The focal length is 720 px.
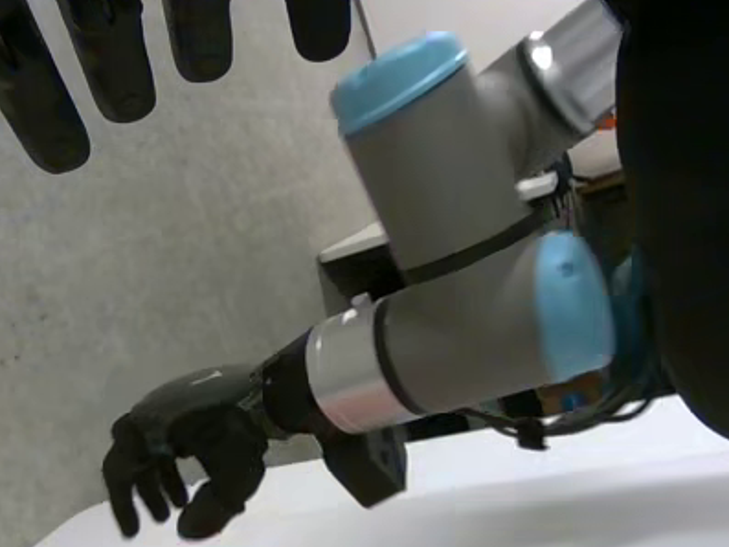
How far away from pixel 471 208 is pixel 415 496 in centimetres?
36.2

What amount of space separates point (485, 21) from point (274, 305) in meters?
1.497

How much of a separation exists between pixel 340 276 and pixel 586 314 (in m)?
1.604

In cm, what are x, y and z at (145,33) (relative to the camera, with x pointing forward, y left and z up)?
(133.1, 39.8, 43.4)

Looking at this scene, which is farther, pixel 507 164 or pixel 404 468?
pixel 404 468

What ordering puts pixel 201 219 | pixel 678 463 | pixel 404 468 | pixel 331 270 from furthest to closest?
1. pixel 331 270
2. pixel 201 219
3. pixel 678 463
4. pixel 404 468

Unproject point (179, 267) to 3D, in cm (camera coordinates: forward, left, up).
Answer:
(123.3, 31.8, 1.0)

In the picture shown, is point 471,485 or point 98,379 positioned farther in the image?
point 98,379

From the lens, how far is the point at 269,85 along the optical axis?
1787mm

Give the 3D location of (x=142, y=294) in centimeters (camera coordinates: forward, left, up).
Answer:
(111.7, 34.8, -3.4)

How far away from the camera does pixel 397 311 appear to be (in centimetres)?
33.2

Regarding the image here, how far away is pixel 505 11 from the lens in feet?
8.227

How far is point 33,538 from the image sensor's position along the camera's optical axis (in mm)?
806

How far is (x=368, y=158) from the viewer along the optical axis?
327 mm

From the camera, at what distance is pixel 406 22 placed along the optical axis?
260.7 centimetres

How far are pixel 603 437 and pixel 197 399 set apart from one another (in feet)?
1.232

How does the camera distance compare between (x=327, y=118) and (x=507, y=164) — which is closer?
(x=507, y=164)

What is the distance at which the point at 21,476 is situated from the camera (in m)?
0.816

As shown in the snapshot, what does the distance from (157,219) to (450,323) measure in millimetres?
979

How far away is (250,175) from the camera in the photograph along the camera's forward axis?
1573 mm

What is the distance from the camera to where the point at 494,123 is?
0.338 m

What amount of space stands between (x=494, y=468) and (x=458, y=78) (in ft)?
1.282

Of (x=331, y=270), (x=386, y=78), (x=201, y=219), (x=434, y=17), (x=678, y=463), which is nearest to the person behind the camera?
(x=386, y=78)
